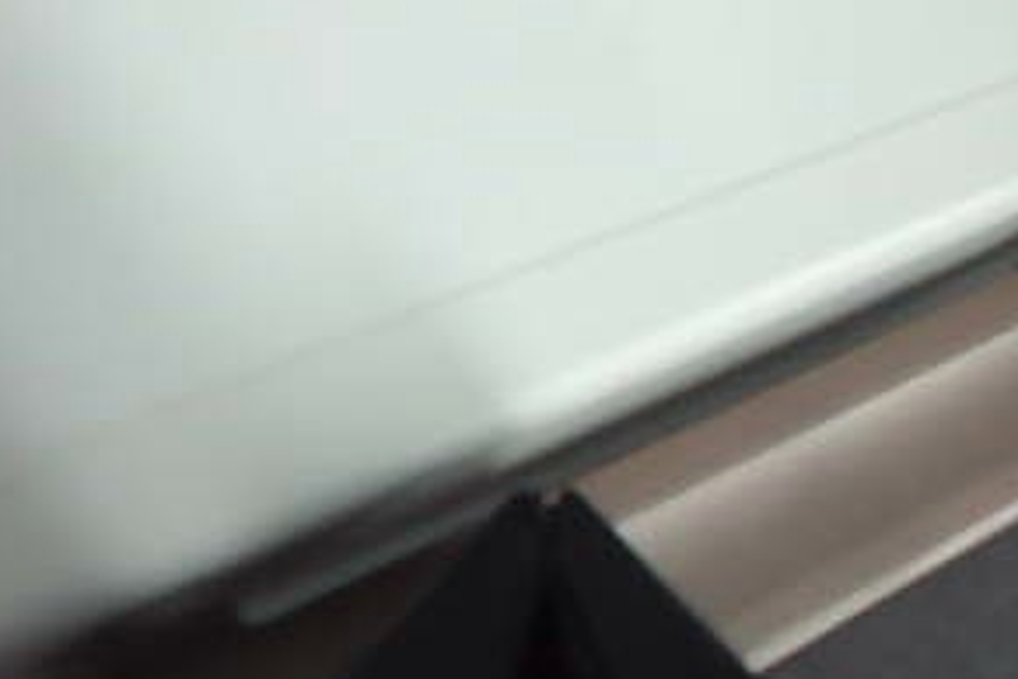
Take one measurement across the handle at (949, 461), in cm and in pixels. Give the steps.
True span ≈ 2.3 cm
Endpoints: (881, 334), (989, 534)
Span in the image = √((989 − 881)² + (534 − 334)²) = 227 px
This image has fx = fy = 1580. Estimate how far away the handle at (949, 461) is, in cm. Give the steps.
Depth = focal length × true span ÷ span in the image = 1580 × 2.3 ÷ 227 = 16.0 cm
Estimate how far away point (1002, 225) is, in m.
0.17
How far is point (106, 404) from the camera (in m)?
0.13
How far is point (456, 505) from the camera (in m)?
0.15
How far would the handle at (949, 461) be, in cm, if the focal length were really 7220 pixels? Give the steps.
Depth = focal length × true span ÷ span in the image = 7220 × 2.3 ÷ 227 = 73.2 cm
